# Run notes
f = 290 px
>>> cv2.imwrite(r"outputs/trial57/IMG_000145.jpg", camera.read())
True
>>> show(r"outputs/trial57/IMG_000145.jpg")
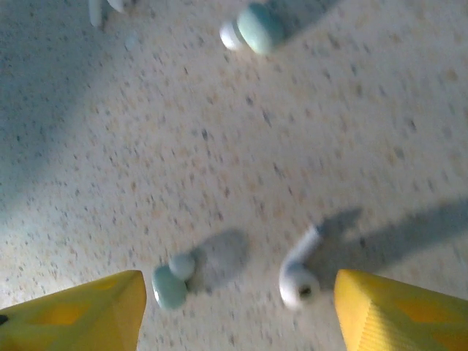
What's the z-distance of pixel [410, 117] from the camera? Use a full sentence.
The z-distance from the camera to pixel [410, 117] is 0.101 m.
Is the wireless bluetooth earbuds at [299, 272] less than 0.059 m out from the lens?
no
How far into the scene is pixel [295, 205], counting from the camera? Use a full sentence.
Seen from the camera, pixel [295, 205] lies at a depth of 0.118 m.
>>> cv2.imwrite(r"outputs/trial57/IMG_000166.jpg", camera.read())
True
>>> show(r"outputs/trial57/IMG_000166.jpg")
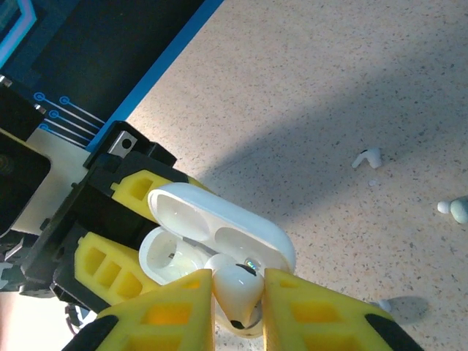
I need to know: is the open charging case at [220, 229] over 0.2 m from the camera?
no
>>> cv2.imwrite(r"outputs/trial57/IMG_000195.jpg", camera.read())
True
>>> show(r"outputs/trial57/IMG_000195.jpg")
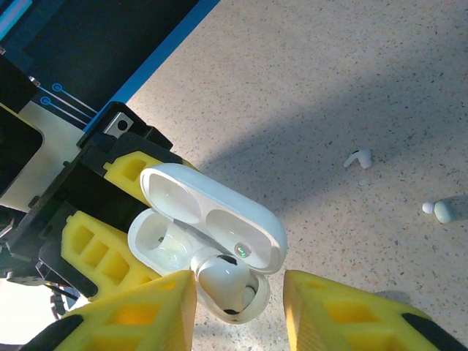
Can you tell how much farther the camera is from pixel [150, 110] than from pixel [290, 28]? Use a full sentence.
Relative to pixel [290, 28], pixel [150, 110] is further back by 0.092 m.
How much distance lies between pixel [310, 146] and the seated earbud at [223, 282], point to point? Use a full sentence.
The vector from pixel [310, 146] to the seated earbud at [223, 282] has a length of 0.294 m.
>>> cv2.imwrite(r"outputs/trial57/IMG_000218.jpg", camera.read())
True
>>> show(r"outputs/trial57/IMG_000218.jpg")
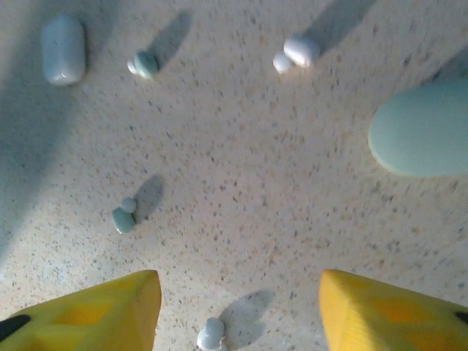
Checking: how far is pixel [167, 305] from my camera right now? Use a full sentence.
Pixel [167, 305] is at a depth of 0.211 m.
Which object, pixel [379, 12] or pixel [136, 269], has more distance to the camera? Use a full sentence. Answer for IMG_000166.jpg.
Measured from the camera, the farther of pixel [379, 12] and pixel [136, 269] is pixel [379, 12].
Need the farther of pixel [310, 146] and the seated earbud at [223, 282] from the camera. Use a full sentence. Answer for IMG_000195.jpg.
Between pixel [310, 146] and the seated earbud at [223, 282], the object deeper in the scene is pixel [310, 146].
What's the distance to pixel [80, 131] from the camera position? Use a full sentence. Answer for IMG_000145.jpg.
From where the picture was taken, pixel [80, 131] is about 0.175 m away.
